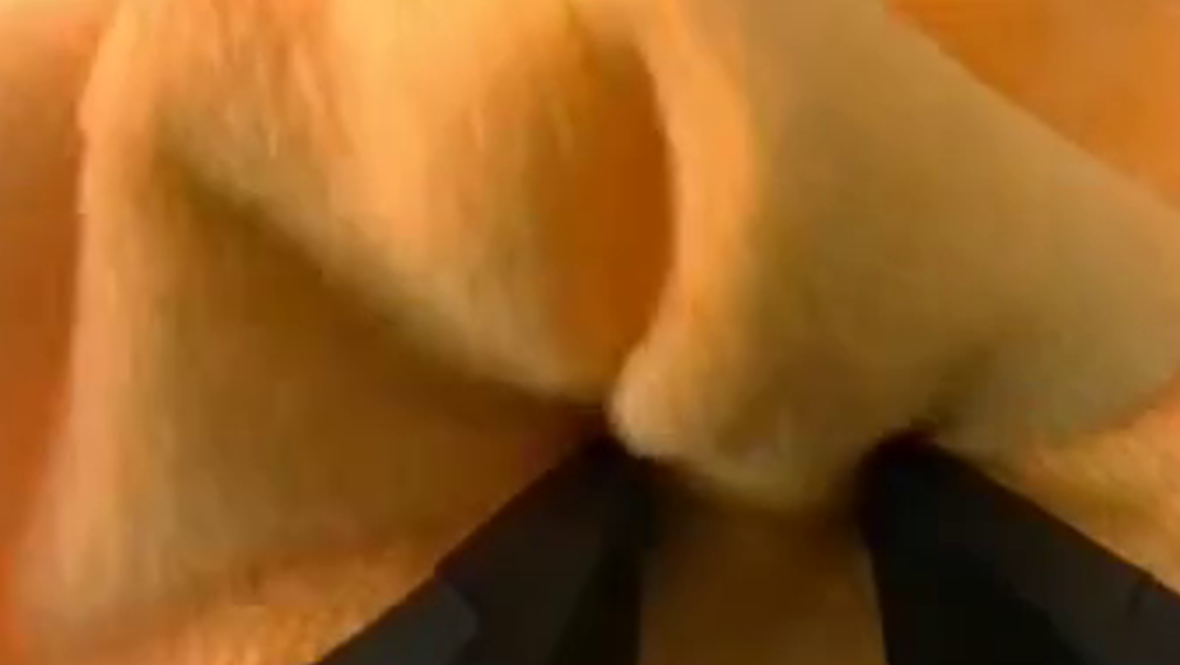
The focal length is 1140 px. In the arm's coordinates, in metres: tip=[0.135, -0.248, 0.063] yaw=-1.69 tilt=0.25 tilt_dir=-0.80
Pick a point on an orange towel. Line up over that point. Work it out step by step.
Orange towel: at (414, 180)
Where the gripper would land: (771, 491)
Error right in the image ≈ -0.032 m
Error up in the image ≈ 0.031 m
Image right, in the arm's axes = (cos(yaw), sin(yaw)) = (cos(-1.69), sin(-1.69)) = (-0.119, -0.993)
Image up, in the arm's axes = (-sin(yaw), cos(yaw)) = (0.993, -0.119)
Move = error right * image right + error up * image up = -0.032 * (-0.119, -0.993) + 0.031 * (0.993, -0.119) = (0.035, 0.028) m
New position = tip + move = (0.135, -0.248) + (0.035, 0.028) = (0.170, -0.220) m
Length of the move = sqrt(0.035^2 + 0.028^2) = 0.045 m
Lined up before the move (within 0.02 m)? 0.045 >= 0.02, so no
